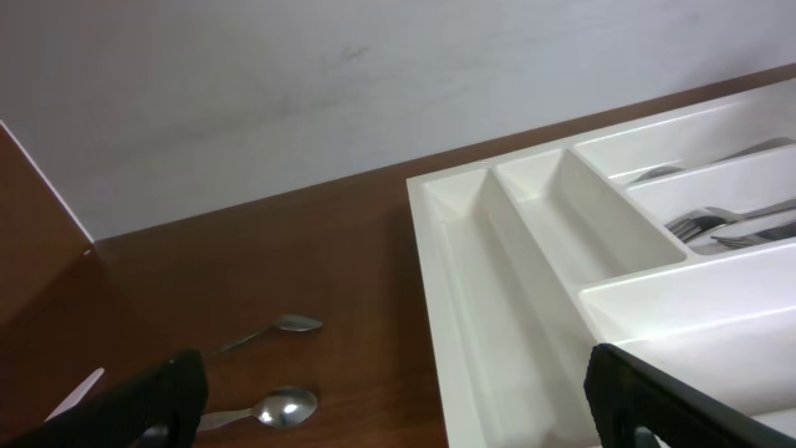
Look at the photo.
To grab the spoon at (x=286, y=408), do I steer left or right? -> Left.
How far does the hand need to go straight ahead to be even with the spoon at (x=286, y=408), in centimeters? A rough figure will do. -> About 13cm.
